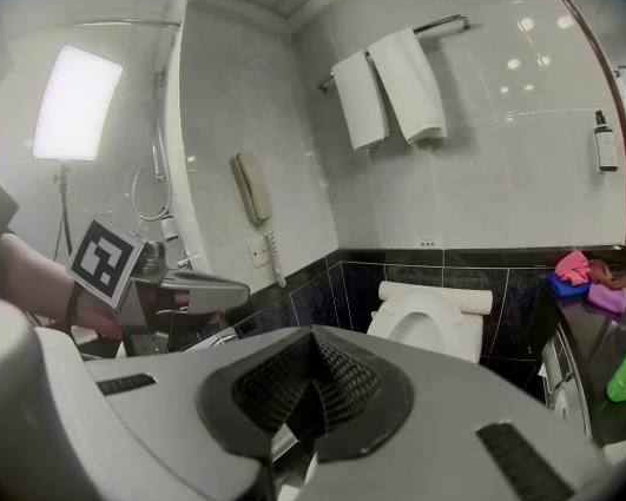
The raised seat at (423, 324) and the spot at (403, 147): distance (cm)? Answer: Best guess: 57.7 centimeters.
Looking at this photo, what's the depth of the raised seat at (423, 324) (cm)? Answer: About 46.4 centimeters from the camera.
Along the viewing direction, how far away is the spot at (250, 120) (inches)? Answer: It's 19.7 inches away.
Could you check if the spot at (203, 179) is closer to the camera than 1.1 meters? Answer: Yes
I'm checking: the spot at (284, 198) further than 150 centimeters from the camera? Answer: No
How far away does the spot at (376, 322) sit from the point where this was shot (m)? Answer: Estimated at 0.552 meters.
